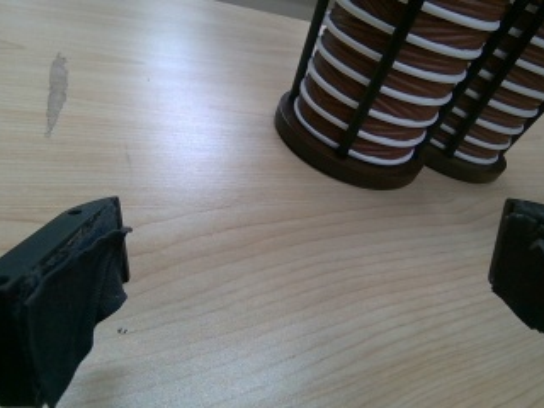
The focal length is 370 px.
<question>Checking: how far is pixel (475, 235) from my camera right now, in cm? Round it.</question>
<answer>Approximately 23 cm.</answer>
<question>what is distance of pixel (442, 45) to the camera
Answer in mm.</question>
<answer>Approximately 178 mm.</answer>
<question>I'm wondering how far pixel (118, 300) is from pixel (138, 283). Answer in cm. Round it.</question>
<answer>Approximately 5 cm.</answer>
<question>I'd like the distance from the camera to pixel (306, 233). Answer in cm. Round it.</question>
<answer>Approximately 18 cm.</answer>
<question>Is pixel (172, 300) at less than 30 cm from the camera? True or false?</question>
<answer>True.</answer>
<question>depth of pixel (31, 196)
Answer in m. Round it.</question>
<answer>Approximately 0.15 m.</answer>
